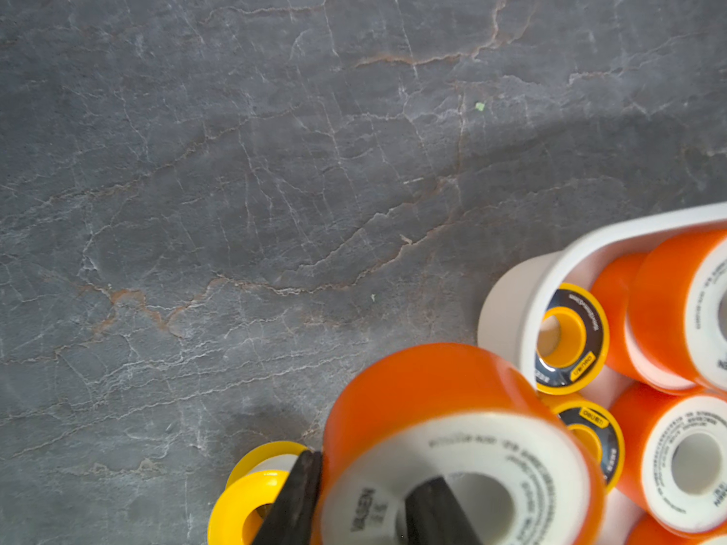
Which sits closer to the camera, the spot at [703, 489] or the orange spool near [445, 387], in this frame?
The orange spool near [445, 387].

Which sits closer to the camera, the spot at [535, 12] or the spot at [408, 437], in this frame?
The spot at [408, 437].

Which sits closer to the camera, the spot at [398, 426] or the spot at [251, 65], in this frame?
The spot at [398, 426].

